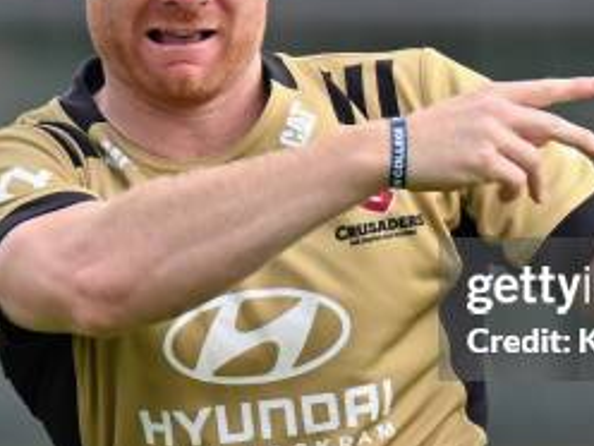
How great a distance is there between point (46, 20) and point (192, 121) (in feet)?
61.9

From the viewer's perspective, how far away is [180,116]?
535 inches

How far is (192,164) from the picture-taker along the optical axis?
13.5 meters

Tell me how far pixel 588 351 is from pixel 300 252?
894 mm

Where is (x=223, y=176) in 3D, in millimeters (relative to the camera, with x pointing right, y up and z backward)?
(-131, 84, -12047)

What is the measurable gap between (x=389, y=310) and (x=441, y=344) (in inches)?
8.7

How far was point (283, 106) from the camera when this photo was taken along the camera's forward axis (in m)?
13.6

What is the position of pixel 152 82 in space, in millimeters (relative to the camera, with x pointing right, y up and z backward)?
(-288, 278, -13318)

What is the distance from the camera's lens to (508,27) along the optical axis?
32.2 metres

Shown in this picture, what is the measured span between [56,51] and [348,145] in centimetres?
2055

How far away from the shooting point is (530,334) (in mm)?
13675

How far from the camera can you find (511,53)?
32085 mm

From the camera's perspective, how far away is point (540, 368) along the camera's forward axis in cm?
1406

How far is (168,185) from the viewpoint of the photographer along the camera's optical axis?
1222 centimetres

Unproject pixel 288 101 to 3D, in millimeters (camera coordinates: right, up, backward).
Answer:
(-17, 246, -13623)

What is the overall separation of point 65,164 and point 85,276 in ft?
3.58

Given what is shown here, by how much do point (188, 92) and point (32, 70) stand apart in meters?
19.1

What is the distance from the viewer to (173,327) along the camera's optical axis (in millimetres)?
13136
